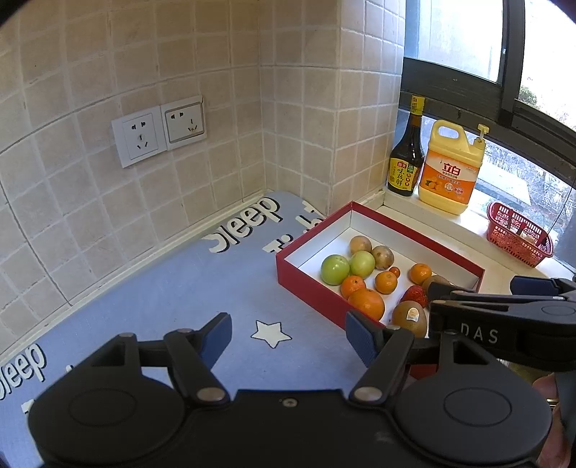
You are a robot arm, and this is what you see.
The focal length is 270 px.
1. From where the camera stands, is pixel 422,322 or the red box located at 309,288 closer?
pixel 422,322
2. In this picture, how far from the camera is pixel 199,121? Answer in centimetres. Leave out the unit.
45.4
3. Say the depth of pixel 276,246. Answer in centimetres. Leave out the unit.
55.5
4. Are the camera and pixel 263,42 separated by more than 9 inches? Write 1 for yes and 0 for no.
1
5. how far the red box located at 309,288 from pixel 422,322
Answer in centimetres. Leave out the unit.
18.1
